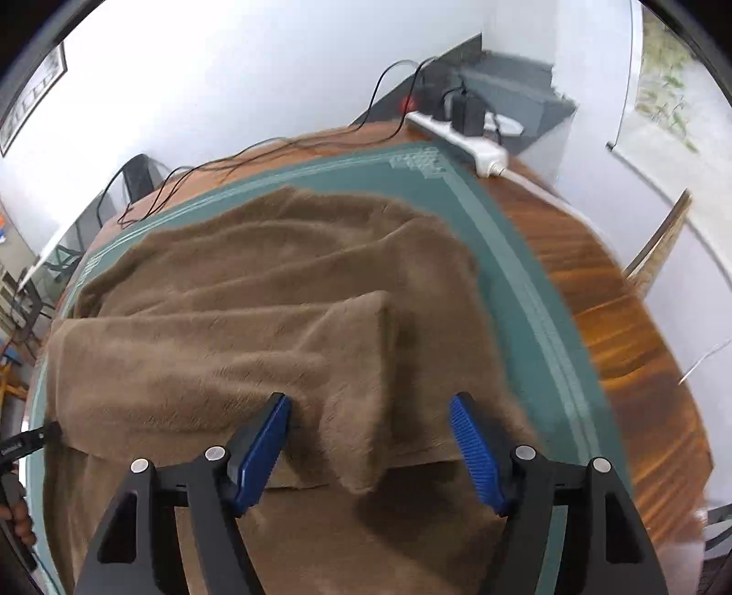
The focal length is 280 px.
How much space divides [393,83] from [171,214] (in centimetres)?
166.9

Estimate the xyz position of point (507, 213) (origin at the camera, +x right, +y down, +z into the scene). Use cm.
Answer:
(15.2, -12.4, 27.3)

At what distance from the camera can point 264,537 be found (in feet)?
0.412

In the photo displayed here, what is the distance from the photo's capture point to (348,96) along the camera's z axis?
132.7cm

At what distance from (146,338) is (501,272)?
31.1 centimetres

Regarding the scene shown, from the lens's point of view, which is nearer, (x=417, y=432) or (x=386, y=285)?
(x=417, y=432)

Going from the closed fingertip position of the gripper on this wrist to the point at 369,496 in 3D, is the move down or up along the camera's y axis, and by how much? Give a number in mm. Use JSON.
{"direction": "down", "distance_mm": 60}

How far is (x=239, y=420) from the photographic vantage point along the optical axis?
0.145 meters

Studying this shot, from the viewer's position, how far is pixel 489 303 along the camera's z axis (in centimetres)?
20.7

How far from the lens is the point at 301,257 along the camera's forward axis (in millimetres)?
230

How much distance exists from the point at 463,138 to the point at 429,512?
0.456 metres

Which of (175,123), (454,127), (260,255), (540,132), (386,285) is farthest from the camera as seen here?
(175,123)

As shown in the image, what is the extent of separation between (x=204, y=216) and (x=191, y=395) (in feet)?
1.006

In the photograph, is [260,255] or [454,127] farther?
[454,127]

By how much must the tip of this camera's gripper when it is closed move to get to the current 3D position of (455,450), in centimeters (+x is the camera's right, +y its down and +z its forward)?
(4.2, 2.9, 0.2)

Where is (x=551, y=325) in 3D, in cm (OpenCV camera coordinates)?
(14.3, 0.2, 19.3)

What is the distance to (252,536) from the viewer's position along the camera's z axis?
4.94 inches

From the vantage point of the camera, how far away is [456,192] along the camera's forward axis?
0.298m

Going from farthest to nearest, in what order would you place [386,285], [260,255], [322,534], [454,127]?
[454,127] > [260,255] > [386,285] > [322,534]

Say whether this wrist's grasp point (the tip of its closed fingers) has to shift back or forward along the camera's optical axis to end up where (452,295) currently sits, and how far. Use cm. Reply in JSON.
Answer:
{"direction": "forward", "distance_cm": 5.0}

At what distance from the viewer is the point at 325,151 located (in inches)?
16.24

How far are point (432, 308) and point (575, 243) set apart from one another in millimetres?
216

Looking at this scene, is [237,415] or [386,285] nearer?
[237,415]

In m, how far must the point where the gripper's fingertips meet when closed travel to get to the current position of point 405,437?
0.027

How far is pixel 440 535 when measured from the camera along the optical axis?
12.1 centimetres

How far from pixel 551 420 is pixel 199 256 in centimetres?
34.2

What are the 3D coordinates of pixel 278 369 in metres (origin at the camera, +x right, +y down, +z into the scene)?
(-0.052, 0.026, 0.151)
